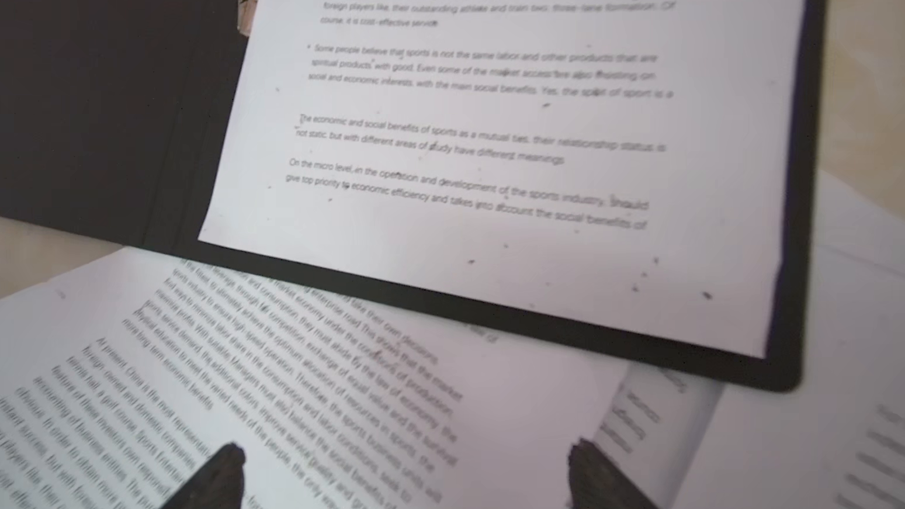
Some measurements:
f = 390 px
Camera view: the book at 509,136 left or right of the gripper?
Right
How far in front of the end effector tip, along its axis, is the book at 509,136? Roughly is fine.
87mm
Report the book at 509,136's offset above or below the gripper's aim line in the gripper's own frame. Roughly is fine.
54mm up
